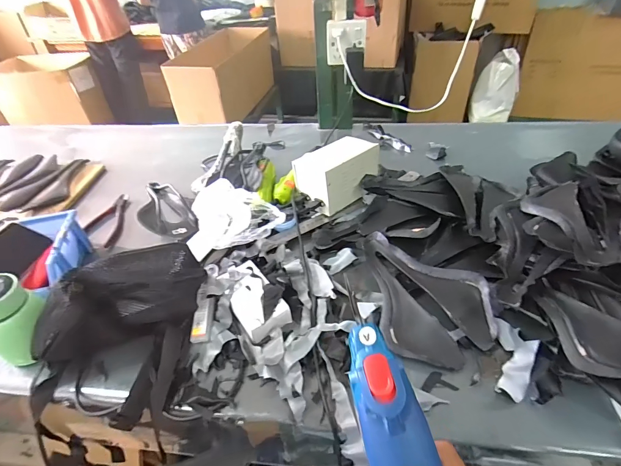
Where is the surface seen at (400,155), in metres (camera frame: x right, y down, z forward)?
(0.232, -0.199, 0.884)

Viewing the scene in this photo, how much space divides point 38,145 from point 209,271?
2.776 ft

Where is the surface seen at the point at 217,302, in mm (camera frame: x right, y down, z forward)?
(-140, 104, 517)

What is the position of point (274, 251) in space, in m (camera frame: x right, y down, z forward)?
(-0.064, 0.033, 0.610)

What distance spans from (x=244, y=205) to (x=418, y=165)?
464 mm

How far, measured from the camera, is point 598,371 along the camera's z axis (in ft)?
1.260

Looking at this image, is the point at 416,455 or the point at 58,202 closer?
the point at 416,455

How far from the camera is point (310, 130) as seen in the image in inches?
40.13

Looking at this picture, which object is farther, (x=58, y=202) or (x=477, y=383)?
(x=58, y=202)

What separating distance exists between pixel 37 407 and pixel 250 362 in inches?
11.02

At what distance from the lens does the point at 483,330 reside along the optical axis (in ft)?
1.536

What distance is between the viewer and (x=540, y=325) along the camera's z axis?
486 mm

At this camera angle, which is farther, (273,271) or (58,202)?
(58,202)

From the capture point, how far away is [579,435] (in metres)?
0.387

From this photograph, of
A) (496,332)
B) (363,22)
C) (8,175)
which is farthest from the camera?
(8,175)

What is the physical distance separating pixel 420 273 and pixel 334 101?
589 mm

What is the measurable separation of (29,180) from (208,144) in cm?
45.2

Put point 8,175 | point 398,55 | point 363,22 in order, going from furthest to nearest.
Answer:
point 398,55
point 8,175
point 363,22

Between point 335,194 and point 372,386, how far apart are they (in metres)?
0.474

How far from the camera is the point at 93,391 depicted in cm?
45.0

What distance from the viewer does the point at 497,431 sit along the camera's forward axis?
0.397 m

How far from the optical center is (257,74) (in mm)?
2537

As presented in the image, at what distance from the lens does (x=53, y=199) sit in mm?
782
